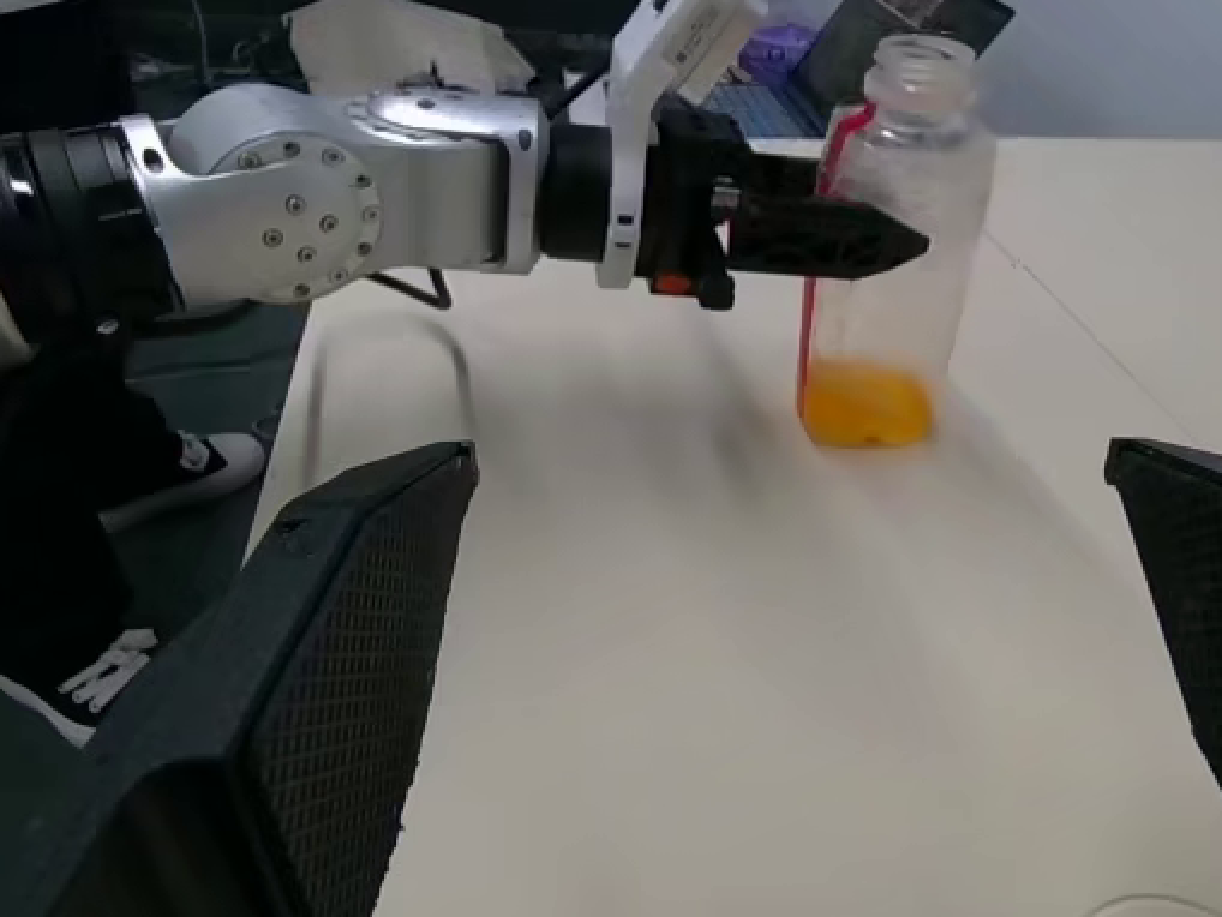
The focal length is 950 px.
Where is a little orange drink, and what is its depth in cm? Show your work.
Pixel: (867, 404)
Edges: (862, 444), (929, 36)
Size in the image = √((929 − 862)² + (444 − 36)²) = 413 px
Actual size ≈ 16.1 cm
Depth = focal length × actual size / size in the image = 950 × 16.1 / 413 = 37.0 cm
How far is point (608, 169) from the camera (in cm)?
33.0
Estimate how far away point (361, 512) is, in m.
0.07
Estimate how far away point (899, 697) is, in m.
0.29
